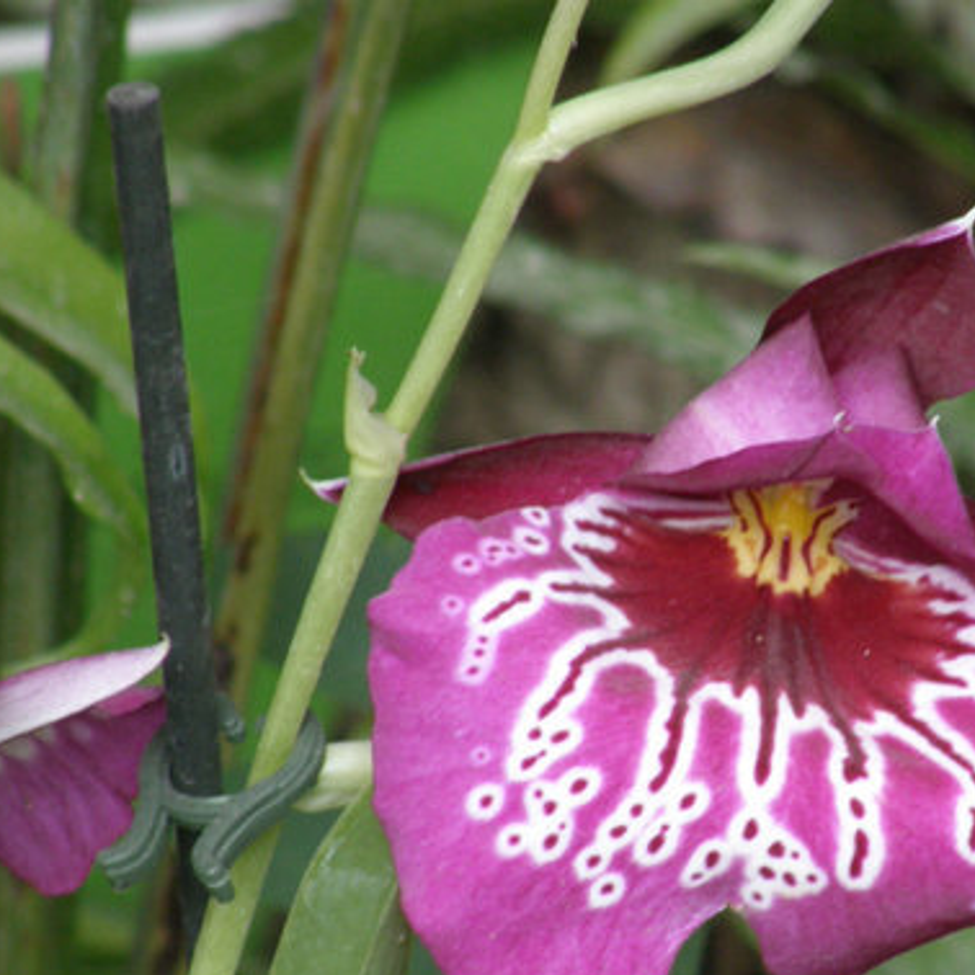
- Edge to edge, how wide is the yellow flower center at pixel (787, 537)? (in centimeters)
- 1.1 centimeters
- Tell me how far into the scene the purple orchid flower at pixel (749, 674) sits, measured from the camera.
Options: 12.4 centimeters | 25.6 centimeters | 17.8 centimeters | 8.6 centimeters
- 25.6 centimeters
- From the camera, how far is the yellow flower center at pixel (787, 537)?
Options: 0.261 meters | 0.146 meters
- 0.261 meters
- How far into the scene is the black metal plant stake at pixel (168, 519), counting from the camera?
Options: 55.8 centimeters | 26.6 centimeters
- 26.6 centimeters
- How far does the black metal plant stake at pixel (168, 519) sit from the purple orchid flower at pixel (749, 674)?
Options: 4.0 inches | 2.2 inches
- 2.2 inches
